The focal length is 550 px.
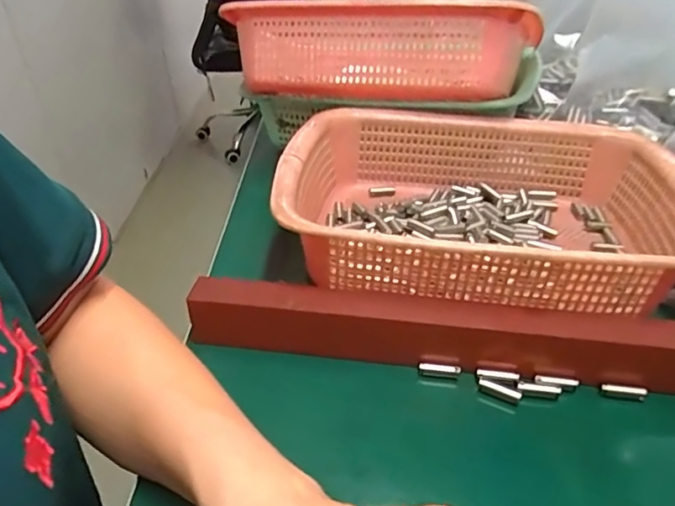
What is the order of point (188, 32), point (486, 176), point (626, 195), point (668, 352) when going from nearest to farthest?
1. point (668, 352)
2. point (626, 195)
3. point (486, 176)
4. point (188, 32)

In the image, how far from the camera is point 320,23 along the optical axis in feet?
1.62

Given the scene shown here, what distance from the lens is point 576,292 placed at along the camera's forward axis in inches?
13.89

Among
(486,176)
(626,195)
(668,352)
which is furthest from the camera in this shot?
(486,176)

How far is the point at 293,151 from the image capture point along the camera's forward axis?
42.6 cm

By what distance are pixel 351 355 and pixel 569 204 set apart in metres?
0.28

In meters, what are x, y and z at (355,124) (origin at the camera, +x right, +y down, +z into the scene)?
(0.016, -0.117, 0.511)

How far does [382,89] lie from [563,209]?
19.7 cm

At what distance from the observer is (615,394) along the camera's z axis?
32.8cm

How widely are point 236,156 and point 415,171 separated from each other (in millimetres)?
1993

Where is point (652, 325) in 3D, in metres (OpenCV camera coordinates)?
(0.186, 0.043, 0.324)

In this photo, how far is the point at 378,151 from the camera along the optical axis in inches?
20.58

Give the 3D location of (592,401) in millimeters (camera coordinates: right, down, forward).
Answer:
(155, 91, 332)

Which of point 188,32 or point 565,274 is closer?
point 565,274

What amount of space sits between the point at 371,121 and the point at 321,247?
0.19m

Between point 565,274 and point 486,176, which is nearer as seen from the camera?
point 565,274

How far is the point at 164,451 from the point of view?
0.778ft

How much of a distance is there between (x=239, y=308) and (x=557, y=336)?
192mm

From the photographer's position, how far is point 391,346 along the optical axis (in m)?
0.34

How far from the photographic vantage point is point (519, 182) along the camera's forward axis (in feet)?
1.68

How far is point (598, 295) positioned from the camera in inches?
13.90

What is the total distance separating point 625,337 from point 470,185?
0.780 feet

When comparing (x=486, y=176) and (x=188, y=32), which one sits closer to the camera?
(x=486, y=176)
